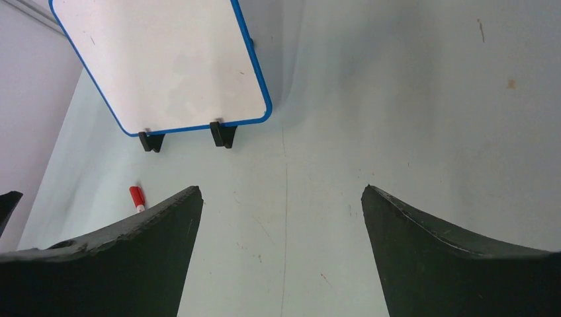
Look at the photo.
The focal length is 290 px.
Robot self-check: advance 6.2cm in gripper direction; still short of the red marker? Reply YES or NO.
YES.
Left/right offset of the red marker with respect to the end effector in centimeters?
Left: 22.4cm.
